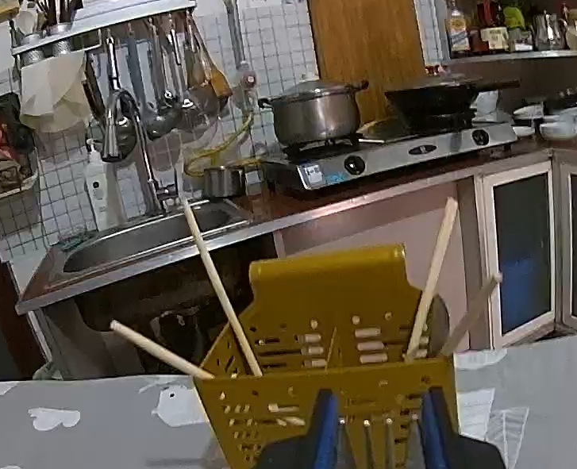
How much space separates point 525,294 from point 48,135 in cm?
163.3

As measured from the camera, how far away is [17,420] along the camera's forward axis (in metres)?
0.49

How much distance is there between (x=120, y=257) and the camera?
1.15 meters

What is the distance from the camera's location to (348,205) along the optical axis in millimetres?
1159

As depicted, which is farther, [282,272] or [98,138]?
[98,138]

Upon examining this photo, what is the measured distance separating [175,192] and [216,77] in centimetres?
38.5

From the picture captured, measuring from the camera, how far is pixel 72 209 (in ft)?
4.92

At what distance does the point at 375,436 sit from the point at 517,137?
1.66 meters

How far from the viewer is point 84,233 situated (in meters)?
1.51

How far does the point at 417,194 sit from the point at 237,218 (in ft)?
1.58

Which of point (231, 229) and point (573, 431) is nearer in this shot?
point (573, 431)

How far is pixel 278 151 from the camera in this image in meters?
1.57

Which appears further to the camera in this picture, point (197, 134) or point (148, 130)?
point (197, 134)

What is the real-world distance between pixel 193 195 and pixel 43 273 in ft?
1.80

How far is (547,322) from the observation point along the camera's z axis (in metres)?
1.50

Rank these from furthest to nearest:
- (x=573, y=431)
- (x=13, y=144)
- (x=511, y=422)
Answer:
(x=13, y=144)
(x=511, y=422)
(x=573, y=431)

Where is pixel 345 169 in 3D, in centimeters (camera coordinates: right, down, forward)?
(14.1, -16.4, 121.9)

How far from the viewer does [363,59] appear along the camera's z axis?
5.543ft

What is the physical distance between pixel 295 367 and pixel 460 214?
45.83 inches

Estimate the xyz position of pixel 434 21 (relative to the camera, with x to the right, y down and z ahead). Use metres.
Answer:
(0.551, -0.867, 1.775)

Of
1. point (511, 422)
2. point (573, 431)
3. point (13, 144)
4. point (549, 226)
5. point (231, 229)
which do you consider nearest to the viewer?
point (573, 431)

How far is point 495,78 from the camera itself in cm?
182.8

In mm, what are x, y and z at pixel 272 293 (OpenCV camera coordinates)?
(-11, 40, 333)
